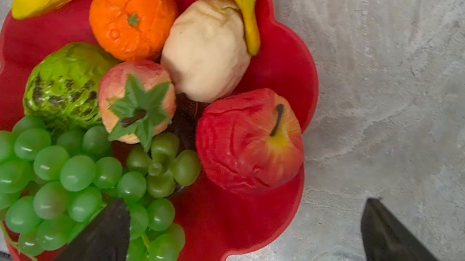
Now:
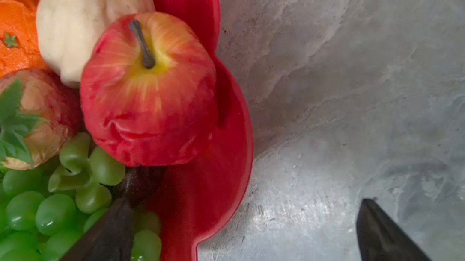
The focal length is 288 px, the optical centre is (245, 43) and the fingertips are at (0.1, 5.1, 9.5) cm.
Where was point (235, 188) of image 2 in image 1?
[271, 230]
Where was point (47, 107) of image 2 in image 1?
[169, 108]
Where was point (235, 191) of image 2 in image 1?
[271, 232]
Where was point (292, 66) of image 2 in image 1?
[312, 157]
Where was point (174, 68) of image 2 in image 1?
[291, 148]
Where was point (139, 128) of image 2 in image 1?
[267, 180]
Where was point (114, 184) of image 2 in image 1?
[184, 185]
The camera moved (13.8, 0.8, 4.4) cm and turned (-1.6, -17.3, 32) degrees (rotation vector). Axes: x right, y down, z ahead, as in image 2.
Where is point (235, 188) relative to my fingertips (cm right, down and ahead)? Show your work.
Match in image 1: (271, 230)
Lens distortion: small
Corrected for the turn = (271, 230) rotated by (1.6, 17.3, -32) degrees = (467, 171)
Shift in x = 467 - 235 = 232 px
Pixels from centre = 467 - 245 = 222 px
Depth = (focal length * move right - pixels from centre * move ahead) / shift = (288 * 13.8 - 222 * 4.4) / 232 = (3974.4 - 976.8) / 232 = 2997.6 / 232 = 12.9 cm
Right of the camera ~ -0.4 cm
Down from the camera ~ 6.0 cm
Offset = (right, down, depth) - fingertips = (-0.4, 6.0, 12.9) - (0.1, 5.1, 9.5) = (-0.5, 0.9, 3.4) cm
Between the fingers? no
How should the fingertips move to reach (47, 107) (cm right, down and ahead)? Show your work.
Match in image 1: (169, 108)
Lens distortion: small
Corrected for the turn = (169, 108) rotated by (1.6, 17.3, -32) degrees = (296, 105)
Shift in x = 296 - 47 = 249 px
Pixels from centre = 296 - 245 = 51 px
Depth = (focal length * move right - pixels from centre * move ahead) / shift = (288 * 13.8 - 51 * 4.4) / 249 = (3974.4 - 224.4) / 249 = 3750 / 249 = 15.1 cm
Right of the camera ~ -10.4 cm
Down from the camera ~ 3.1 cm
Offset = (right, down, depth) - fingertips = (-10.4, 3.1, 15.1) - (0.1, 5.1, 9.5) = (-10.5, -2.0, 5.6) cm
Between the fingers? no
